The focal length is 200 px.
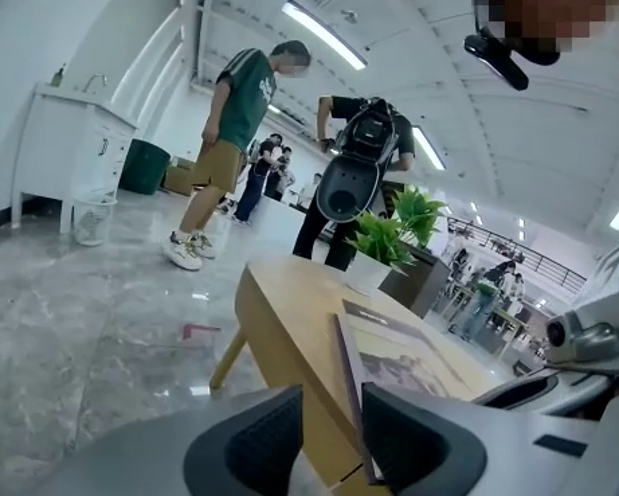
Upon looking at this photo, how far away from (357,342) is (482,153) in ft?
12.637

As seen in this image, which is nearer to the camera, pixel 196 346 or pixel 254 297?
pixel 254 297

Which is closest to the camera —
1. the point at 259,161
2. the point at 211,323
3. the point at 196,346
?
the point at 196,346

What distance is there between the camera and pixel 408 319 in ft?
1.587

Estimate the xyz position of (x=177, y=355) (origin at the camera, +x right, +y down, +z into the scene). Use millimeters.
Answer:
(-463, 346, 576)

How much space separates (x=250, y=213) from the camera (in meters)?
3.492

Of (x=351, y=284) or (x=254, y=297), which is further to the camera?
(x=351, y=284)

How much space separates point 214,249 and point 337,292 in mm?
1535

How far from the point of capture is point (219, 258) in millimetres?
1581

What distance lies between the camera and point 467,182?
11.518 ft

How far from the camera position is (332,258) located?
1433 millimetres

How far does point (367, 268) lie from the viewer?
0.494 meters

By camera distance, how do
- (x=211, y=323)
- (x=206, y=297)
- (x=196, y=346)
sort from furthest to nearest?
(x=206, y=297) > (x=211, y=323) > (x=196, y=346)

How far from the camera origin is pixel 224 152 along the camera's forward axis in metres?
1.210

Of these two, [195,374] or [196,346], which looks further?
[196,346]

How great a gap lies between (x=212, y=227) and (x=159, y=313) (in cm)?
184.2

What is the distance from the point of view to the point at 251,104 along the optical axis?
1.192 m

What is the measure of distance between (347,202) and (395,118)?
695 millimetres

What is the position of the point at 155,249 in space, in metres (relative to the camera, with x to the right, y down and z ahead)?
(-1.065, -0.027, 1.256)

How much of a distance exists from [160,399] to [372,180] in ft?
4.653

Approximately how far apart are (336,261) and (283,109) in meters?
4.915

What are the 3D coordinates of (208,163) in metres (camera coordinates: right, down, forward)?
(-0.629, -0.541, 1.212)

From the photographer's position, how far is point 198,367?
22.30 inches
